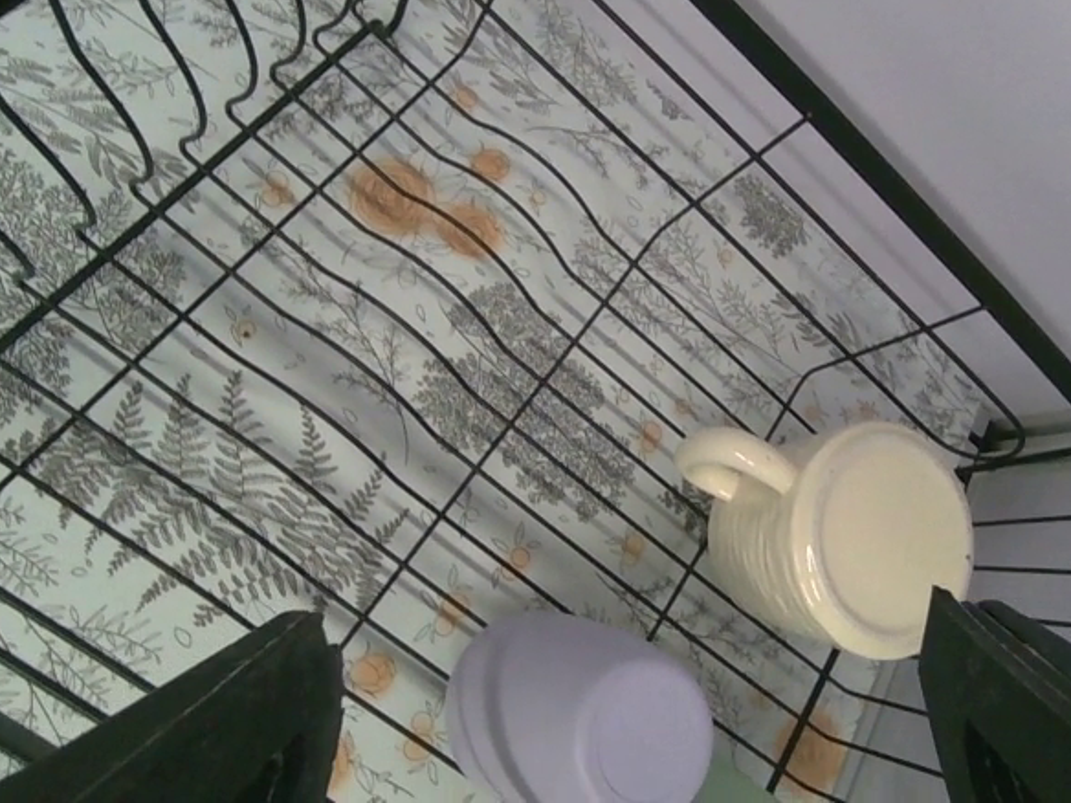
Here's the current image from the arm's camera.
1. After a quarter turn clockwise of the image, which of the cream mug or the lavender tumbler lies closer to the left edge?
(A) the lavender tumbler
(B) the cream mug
A
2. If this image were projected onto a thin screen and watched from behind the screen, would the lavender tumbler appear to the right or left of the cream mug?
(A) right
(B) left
A
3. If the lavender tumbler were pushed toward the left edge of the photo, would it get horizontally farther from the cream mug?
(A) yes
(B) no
A
